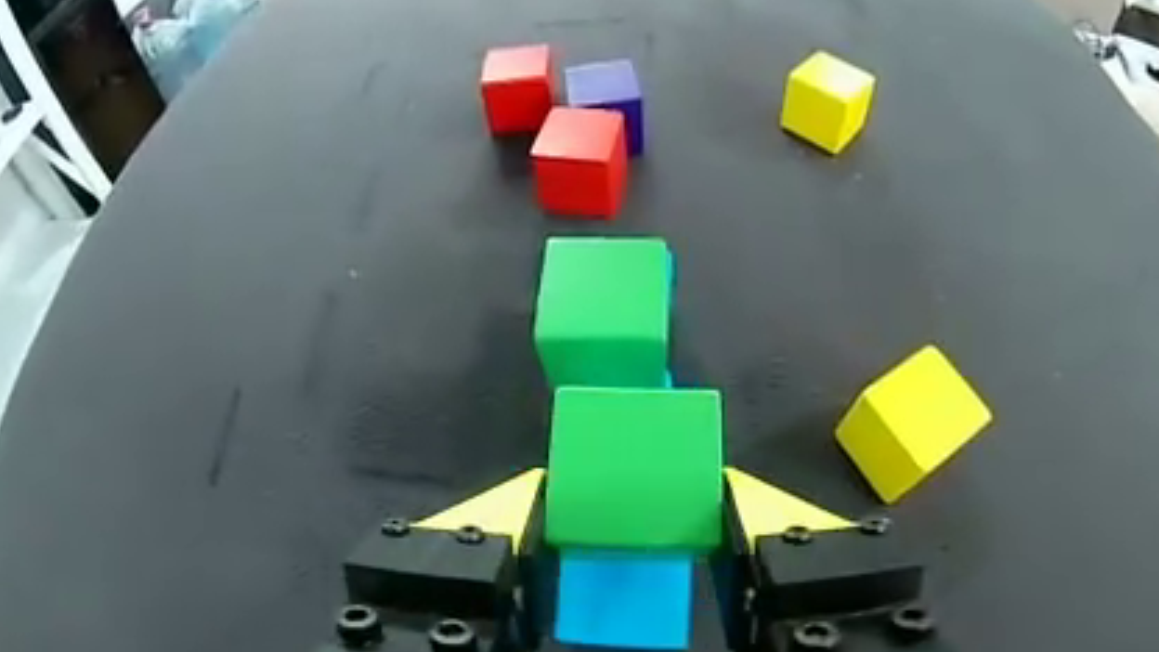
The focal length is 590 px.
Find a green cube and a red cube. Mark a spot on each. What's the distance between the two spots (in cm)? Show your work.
Green cube: pixel (633, 452), depth ≈ 9.9 cm
Red cube: pixel (583, 146), depth ≈ 21.5 cm
Gap in the image plane ≈ 7.7 cm
Depth gap = 21.5 - 9.9 = 11.6 cm
Distance = sqrt(gap in the image plane^2 + depth gap^2) = sqrt(7.7^2 + 11.6^2) = 13.9 cm
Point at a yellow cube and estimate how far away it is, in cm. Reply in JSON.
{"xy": [912, 422], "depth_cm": 14.1}
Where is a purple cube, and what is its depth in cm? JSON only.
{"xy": [600, 82], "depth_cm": 24.1}
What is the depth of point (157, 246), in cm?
23.3
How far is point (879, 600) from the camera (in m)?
0.065
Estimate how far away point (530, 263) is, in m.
0.219
